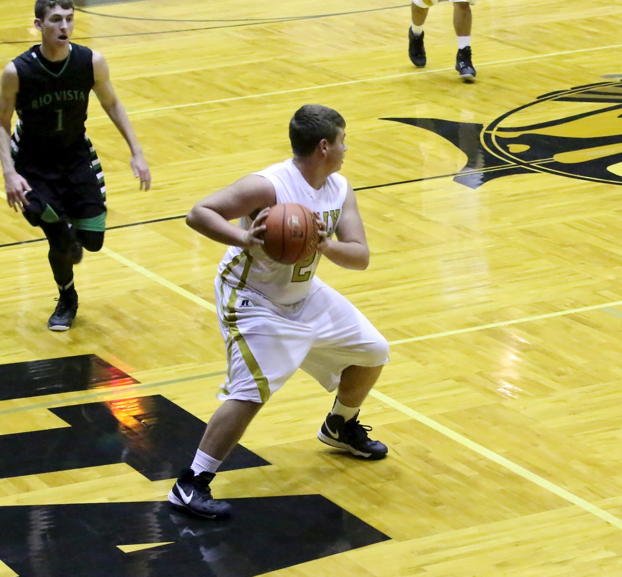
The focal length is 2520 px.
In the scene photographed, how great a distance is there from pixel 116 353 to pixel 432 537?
353cm

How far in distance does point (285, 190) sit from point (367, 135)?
9810 mm

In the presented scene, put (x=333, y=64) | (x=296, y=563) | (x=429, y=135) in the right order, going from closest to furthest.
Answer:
(x=296, y=563), (x=429, y=135), (x=333, y=64)

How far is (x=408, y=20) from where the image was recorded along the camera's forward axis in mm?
25629

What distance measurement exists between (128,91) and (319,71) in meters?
1.85

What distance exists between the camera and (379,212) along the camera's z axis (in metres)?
15.5

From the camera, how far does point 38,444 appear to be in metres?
10.1

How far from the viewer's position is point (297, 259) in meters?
8.25

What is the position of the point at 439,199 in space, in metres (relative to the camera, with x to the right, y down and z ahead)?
(0.82, -0.57, 15.94)

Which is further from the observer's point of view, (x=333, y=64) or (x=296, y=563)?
(x=333, y=64)

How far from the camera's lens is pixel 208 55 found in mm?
23224

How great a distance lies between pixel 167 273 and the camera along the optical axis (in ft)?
45.3

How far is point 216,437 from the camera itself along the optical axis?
343 inches

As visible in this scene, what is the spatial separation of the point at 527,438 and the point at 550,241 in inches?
176

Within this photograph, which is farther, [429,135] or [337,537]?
[429,135]

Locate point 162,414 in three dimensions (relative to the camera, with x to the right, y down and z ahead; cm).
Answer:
(-62, 53, 1060)

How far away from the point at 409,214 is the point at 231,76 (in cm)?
656

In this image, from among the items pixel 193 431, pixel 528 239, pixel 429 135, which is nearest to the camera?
pixel 193 431

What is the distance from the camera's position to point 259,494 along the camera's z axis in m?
9.32

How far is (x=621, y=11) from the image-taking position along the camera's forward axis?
85.5 ft

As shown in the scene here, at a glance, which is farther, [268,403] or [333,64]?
[333,64]

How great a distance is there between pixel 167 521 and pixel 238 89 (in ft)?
40.6

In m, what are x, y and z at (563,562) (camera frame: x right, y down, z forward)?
(0.84, 0.91, 8.33)
